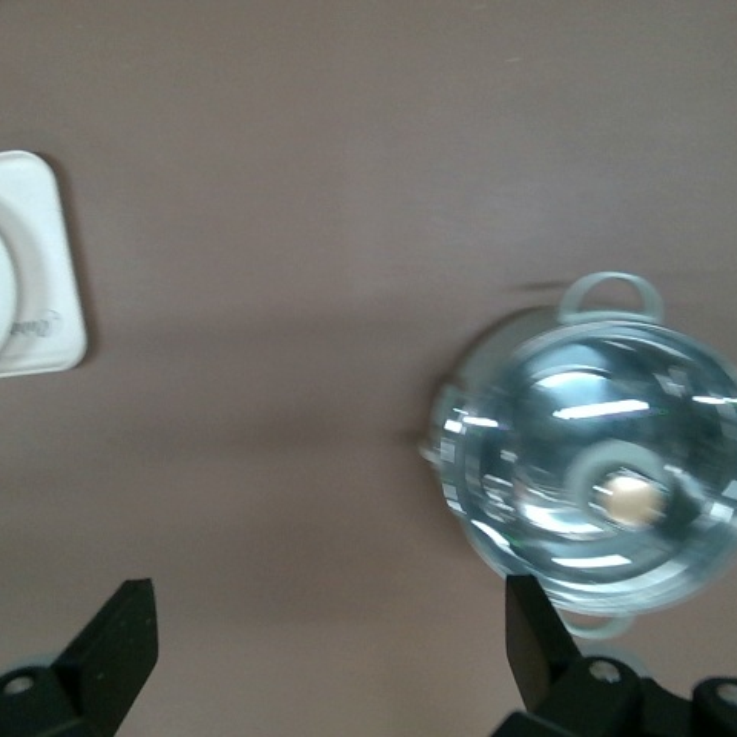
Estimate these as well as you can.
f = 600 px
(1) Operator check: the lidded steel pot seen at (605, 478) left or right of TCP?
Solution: Right.
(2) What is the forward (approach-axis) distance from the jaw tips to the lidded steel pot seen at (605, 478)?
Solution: 10.2 in.
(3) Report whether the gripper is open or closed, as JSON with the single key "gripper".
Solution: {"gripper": "open"}
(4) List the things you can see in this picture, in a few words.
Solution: A lidded pot, part of a white rounded-corner object, and black gripper fingers
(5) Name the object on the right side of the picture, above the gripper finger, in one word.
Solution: pot
